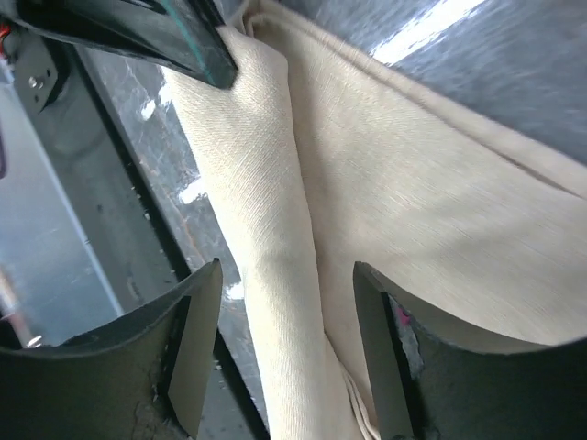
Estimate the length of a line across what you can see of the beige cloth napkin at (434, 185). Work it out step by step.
Actual size ~ 13.8 cm
Endpoints: (229, 246), (553, 151)
Apparent size = sqrt((553 - 229)**2 + (246 - 151)**2) = 338 px
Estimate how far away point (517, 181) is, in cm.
13.0
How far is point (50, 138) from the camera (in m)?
0.334
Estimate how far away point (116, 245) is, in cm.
32.2
